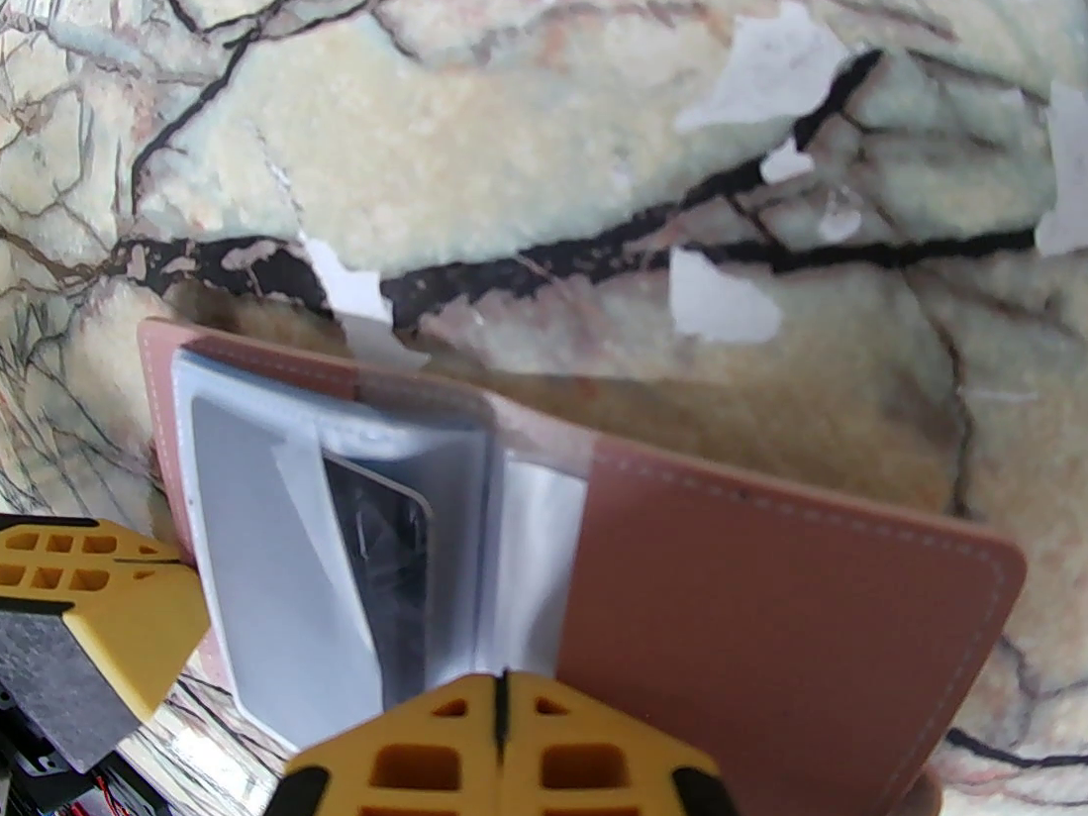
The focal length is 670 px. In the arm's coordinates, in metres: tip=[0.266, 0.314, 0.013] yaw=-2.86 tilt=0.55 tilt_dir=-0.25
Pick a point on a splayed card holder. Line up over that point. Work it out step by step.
Splayed card holder: at (437, 530)
Going straight down, the gripper lands at: (531, 639)
Error right in the picture ≈ -0.013 m
Error up in the picture ≈ 0.018 m
Picture right, in the arm's axes = (cos(yaw), sin(yaw)) = (cos(-2.86), sin(-2.86)) = (-0.961, -0.278)
Picture up, in the arm's axes = (-sin(yaw), cos(yaw)) = (0.278, -0.961)
Move = error right × picture right + error up × picture up = -0.013 × (-0.961, -0.278) + 0.018 × (0.278, -0.961) = (0.017, -0.014) m
Goal = tip + move = (0.266, 0.314) + (0.017, -0.014) = (0.283, 0.300) m
Distance to move = √(0.017² + (-0.014)²) = 0.022 m
Lined up before the move (within 0.02 m)? 0.022 ≥ 0.02, so no
